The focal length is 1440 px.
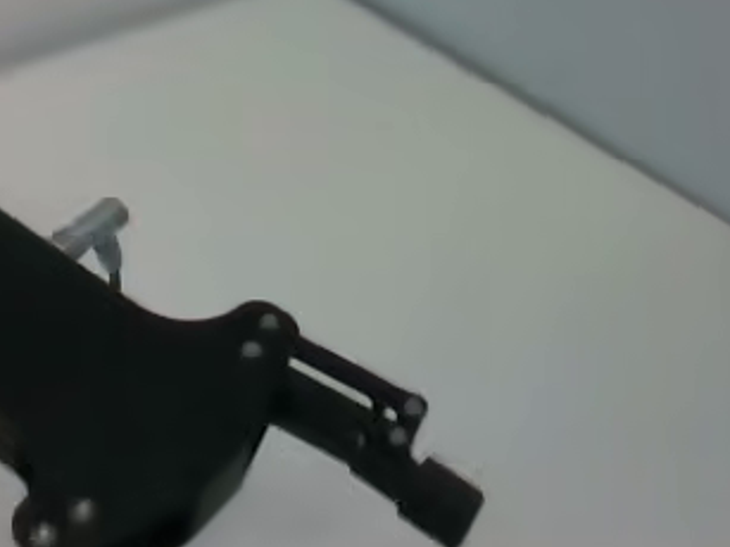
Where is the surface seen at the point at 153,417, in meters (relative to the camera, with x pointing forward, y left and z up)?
(0.320, 0.046, -0.031)

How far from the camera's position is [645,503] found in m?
0.506

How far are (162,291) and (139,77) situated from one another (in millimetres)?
218

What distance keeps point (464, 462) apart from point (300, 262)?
15.3cm

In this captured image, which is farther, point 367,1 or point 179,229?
point 367,1

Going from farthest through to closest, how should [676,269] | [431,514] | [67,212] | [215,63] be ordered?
[215,63] → [67,212] → [676,269] → [431,514]

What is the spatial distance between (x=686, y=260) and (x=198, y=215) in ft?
0.753

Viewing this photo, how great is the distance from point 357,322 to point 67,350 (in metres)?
0.284

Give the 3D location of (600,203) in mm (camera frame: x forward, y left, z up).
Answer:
(670, -110, 33)

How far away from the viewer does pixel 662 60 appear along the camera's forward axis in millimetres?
643

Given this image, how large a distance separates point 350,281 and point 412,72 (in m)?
0.201

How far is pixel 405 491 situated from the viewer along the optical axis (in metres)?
0.326

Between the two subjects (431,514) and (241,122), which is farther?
(241,122)

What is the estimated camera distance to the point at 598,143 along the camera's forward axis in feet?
2.341

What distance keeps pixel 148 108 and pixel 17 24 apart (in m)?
0.113

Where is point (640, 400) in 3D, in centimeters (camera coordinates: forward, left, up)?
(55.3, -10.6, -4.9)

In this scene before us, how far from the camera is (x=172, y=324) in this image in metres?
0.339

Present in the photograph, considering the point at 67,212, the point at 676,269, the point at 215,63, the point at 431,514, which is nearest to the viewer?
the point at 431,514

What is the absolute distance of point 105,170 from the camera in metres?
0.732

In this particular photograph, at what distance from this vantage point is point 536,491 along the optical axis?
1.696 feet

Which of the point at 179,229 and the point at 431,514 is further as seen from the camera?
the point at 179,229

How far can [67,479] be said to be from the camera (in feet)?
1.006

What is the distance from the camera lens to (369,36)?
83.6 centimetres
